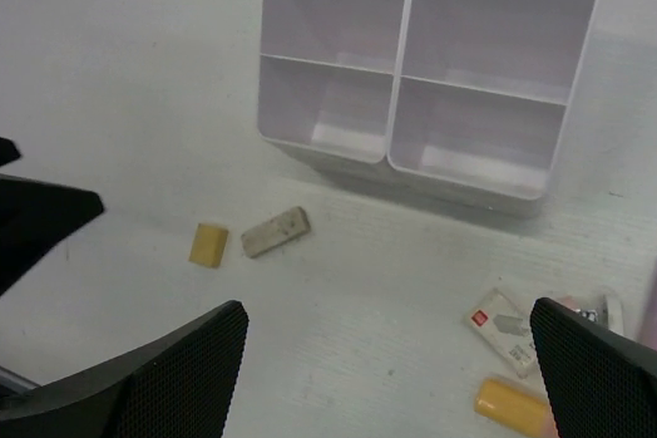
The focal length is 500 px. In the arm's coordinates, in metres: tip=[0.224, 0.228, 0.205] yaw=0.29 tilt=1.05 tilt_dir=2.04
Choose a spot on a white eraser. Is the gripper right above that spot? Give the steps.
White eraser: at (495, 318)
Going straight down, the gripper lands at: (471, 311)
Offset right in the picture ≈ 0.015 m
Offset up in the picture ≈ -0.005 m
Picture right, in the arm's axes = (cos(yaw), sin(yaw)) = (cos(0.29), sin(0.29)) = (0.958, 0.286)
Picture up, in the arm's axes = (-sin(yaw), cos(yaw)) = (-0.286, 0.958)
Move = offset right × picture right + offset up × picture up = 0.015 × (0.958, 0.286) + (-0.005) × (-0.286, 0.958) = (0.016, -0.001) m
Target = tip + move = (0.224, 0.228) + (0.016, -0.001) = (0.240, 0.227) m
Distance to move = √(0.016² + (-0.001)²) = 0.016 m
Lined up (within 0.02 m)? 0.016 < 0.02, so yes
